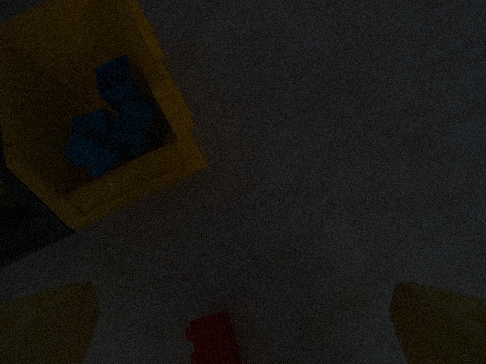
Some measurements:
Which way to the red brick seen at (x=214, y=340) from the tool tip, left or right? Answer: Going by the photo, left.
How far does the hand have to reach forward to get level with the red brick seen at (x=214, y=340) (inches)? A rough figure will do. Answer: I'd say 2 inches.
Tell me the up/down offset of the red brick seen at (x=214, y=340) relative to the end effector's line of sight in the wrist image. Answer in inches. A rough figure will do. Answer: Nudge it 4 inches down.
